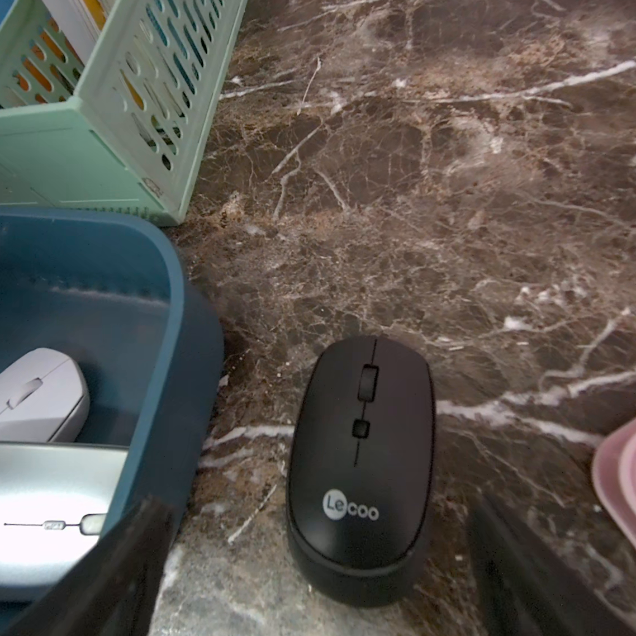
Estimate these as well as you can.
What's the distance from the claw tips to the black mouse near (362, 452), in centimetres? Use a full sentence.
The distance separating the black mouse near (362, 452) from the fingertips is 5.3 cm.
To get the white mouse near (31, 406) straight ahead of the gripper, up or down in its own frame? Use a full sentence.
For pointing at the white mouse near (31, 406), the required vertical shift in the gripper frame is down.
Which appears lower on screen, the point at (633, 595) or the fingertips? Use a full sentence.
In the picture, the point at (633, 595) appears lower than the fingertips.
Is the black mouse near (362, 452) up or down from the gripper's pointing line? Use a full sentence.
In the gripper frame, the vertical direction toward the black mouse near (362, 452) is down.
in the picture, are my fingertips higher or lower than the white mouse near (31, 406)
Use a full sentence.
The fingertips are lower in the picture.
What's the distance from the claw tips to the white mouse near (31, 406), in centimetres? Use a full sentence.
The distance separating the white mouse near (31, 406) from the fingertips is 17.2 cm.
